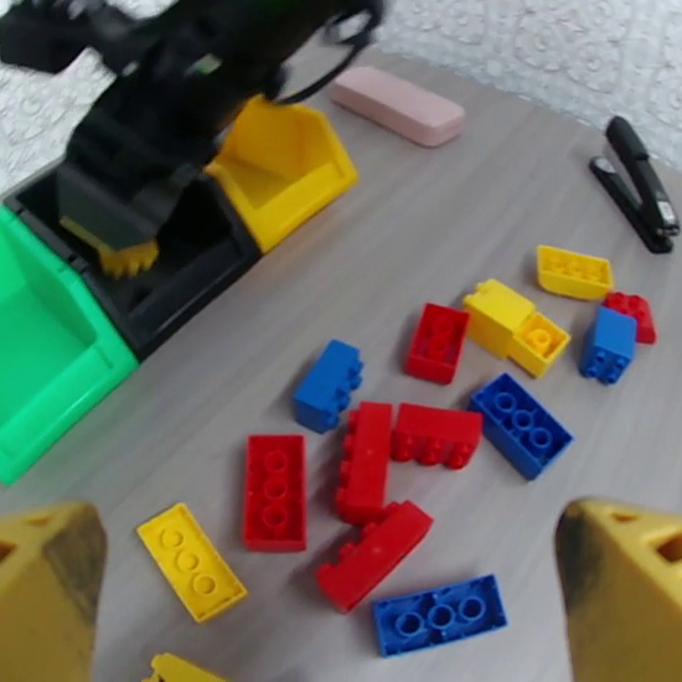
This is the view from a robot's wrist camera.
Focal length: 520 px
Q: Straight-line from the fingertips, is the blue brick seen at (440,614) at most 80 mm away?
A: no
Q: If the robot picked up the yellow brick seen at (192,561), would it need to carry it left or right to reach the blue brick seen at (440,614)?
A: right
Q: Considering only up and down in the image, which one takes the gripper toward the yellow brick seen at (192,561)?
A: down
